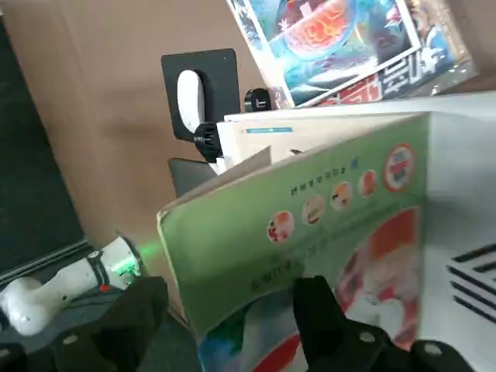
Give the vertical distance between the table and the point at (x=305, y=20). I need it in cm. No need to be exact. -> It's 3 centimetres up.
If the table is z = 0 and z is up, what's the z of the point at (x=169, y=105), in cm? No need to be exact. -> Its height is 0 centimetres.
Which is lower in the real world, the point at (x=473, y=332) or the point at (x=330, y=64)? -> It's the point at (x=330, y=64).
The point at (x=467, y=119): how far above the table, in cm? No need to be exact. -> It's 12 centimetres up.
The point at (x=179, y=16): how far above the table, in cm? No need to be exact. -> Its height is 0 centimetres.
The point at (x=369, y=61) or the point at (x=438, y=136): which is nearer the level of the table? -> The point at (x=369, y=61) is lower.
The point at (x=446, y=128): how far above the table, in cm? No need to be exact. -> It's 12 centimetres up.
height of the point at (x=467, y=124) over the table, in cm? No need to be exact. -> Its height is 12 centimetres.
